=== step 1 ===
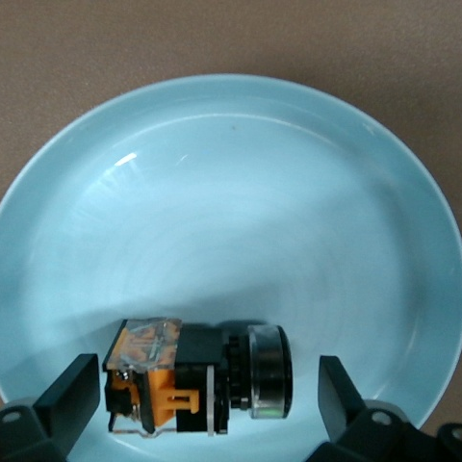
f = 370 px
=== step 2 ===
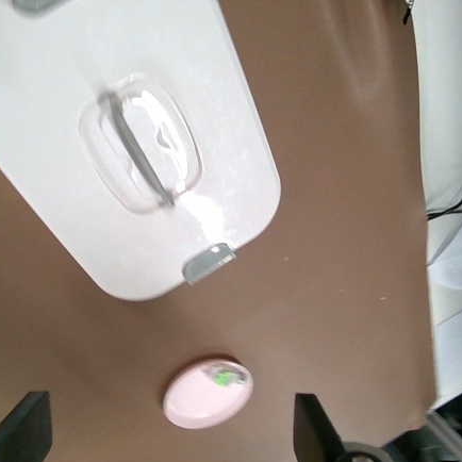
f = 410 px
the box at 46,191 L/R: left
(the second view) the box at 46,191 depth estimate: 38.6 centimetres
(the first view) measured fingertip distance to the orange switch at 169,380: 3.8 centimetres
